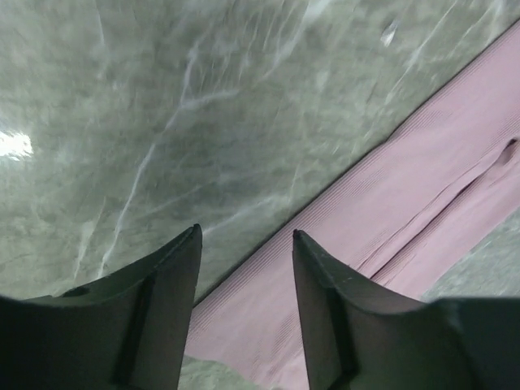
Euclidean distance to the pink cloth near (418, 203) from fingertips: 17.8cm
